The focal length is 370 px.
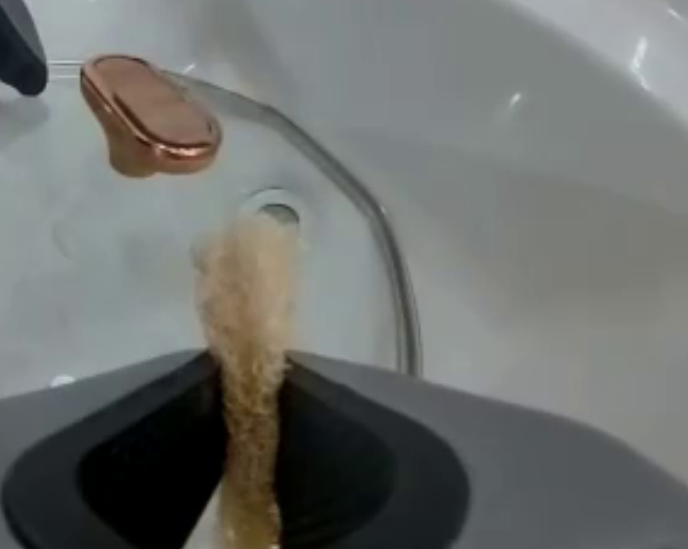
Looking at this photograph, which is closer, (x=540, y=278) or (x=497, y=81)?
(x=497, y=81)

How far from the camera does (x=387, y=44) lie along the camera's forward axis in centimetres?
17.4

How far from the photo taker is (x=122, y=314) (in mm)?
236

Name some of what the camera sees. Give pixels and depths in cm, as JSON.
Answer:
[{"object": "tan scrubber strip", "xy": [246, 338], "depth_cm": 9.5}]

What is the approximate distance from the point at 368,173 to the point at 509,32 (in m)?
0.139

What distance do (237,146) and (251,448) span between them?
9.62 inches

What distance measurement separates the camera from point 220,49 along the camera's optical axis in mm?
266

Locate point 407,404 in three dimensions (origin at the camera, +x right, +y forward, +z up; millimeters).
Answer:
(14, 82, -28)

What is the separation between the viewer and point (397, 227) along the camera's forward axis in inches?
10.01

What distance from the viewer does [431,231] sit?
0.237 m

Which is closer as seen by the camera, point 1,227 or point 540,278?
point 540,278

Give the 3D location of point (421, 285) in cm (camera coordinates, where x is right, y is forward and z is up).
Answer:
(5.1, 24.9, -0.8)

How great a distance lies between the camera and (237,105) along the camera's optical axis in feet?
0.923

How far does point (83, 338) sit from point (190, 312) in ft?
0.276

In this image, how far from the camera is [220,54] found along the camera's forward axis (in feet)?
0.882

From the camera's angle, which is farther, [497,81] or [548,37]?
[497,81]

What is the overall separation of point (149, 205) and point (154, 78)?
162mm

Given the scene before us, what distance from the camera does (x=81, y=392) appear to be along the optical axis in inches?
2.72
